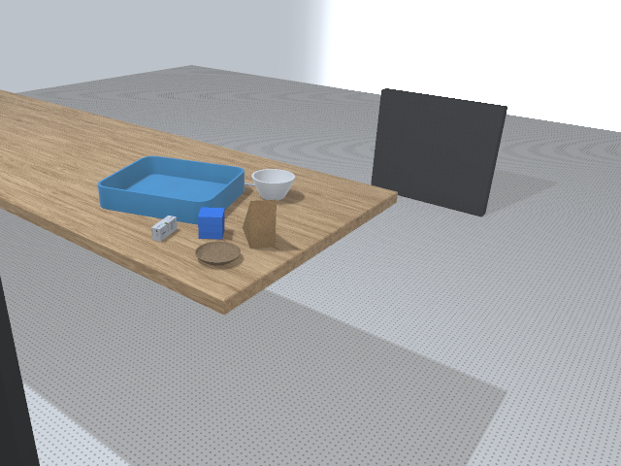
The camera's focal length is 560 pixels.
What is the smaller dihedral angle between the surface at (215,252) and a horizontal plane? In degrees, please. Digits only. 2
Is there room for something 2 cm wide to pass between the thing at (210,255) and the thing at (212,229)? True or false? True
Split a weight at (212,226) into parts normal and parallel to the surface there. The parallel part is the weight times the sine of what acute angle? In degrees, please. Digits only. 90
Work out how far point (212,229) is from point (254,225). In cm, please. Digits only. 9
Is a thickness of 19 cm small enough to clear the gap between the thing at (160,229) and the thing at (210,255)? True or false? False
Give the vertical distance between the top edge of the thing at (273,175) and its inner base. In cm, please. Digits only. 5
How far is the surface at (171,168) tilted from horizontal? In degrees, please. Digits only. 90
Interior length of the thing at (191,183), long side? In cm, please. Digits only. 26
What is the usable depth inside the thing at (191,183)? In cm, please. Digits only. 5
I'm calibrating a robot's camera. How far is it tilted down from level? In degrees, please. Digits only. 25
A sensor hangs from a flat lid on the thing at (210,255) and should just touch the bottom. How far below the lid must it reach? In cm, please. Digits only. 1
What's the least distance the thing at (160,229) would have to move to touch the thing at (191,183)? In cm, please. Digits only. 3
